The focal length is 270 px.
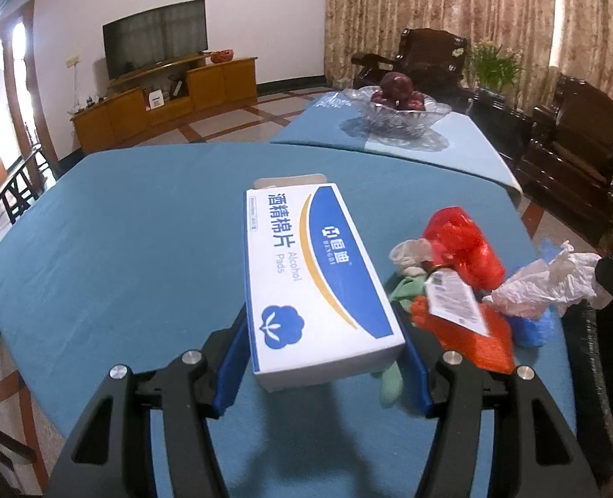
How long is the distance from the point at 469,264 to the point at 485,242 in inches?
1.15

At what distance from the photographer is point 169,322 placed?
24.3cm

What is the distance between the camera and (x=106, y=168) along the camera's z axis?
0.55 m

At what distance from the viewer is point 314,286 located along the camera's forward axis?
102mm

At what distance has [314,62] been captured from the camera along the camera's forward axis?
10.475 ft

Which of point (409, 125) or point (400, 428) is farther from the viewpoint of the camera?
point (409, 125)

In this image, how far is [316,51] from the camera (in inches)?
121.32

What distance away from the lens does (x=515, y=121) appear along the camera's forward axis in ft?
4.16

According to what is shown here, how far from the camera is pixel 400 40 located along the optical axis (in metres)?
2.18

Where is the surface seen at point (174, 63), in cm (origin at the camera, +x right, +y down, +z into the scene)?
(-137.0, -183.7, 192.6)

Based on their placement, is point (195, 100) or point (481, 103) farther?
point (195, 100)

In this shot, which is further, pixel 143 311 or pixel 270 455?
pixel 143 311

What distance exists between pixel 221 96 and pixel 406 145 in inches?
105.53

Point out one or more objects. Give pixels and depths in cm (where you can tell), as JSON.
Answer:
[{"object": "blue table", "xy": [127, 239], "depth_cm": 33.9}, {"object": "white plastic wad", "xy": [550, 279]}]

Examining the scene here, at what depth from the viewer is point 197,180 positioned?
1.456 feet

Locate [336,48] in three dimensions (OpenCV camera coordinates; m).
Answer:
(0.377, -2.828, 2.936)

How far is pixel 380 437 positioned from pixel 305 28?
13.391 ft

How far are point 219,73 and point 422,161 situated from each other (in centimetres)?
274.8
